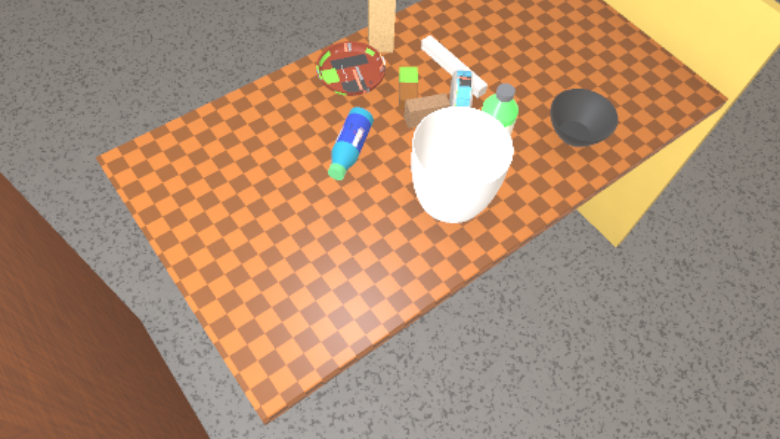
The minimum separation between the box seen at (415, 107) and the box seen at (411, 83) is 0.011 m.
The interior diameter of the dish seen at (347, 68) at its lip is 0.128 m.
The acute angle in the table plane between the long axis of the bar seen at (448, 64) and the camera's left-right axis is 51 degrees.
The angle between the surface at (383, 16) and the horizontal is 90 degrees.
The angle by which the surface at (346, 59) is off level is 1 degree.
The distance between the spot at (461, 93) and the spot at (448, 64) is 0.141 m.
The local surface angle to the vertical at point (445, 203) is 5 degrees.
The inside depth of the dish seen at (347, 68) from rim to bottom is 0.016 m.
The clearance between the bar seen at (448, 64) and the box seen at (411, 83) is 0.059 m.
